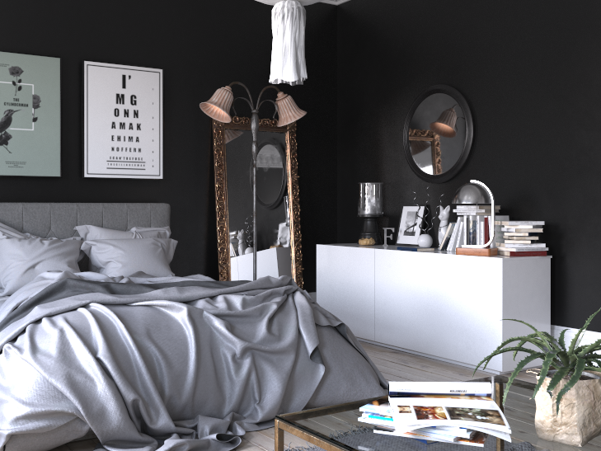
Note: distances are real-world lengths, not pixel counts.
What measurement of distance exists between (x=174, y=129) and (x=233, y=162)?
2.29 feet

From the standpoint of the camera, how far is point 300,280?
7.73m

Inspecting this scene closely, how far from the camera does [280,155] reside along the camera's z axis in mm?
7708

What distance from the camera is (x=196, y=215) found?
285 inches

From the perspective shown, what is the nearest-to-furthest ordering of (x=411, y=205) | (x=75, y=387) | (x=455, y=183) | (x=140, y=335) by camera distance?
1. (x=75, y=387)
2. (x=140, y=335)
3. (x=455, y=183)
4. (x=411, y=205)

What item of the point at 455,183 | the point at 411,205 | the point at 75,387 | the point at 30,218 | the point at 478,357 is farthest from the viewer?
the point at 411,205

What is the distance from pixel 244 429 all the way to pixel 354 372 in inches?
34.2

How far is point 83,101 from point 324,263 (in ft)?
9.04

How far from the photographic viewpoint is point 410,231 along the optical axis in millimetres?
7089

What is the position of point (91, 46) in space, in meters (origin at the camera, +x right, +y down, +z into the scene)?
(-1.91, -1.64, 6.63)

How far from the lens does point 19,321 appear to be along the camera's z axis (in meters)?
4.21

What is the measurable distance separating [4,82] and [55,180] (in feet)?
3.05

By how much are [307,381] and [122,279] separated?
5.40ft

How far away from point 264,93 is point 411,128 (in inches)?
63.7

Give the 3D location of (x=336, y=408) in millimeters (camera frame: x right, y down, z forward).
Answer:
(125, 630, 2533)

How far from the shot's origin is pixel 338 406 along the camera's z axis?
2.56m

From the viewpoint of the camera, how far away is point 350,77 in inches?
313

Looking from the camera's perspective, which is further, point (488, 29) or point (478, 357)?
point (488, 29)

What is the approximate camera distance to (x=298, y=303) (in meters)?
4.74

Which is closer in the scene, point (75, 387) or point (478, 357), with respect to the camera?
point (75, 387)

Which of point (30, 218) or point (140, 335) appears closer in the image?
point (140, 335)

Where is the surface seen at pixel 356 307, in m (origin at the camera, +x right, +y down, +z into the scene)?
(0.52, 0.77, 6.87)

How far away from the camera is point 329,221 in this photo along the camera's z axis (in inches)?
321
